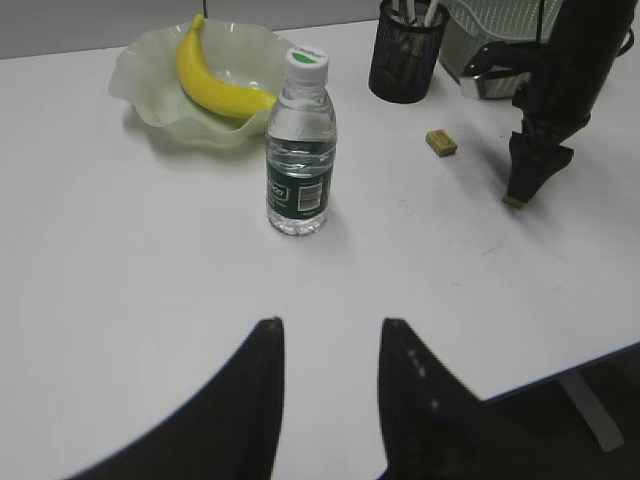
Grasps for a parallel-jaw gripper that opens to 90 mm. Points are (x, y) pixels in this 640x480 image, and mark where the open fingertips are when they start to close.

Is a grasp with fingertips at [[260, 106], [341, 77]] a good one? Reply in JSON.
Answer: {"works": true}

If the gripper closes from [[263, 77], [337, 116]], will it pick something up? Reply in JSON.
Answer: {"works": true}

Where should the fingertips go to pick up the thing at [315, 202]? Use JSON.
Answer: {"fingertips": [[267, 92], [337, 106]]}

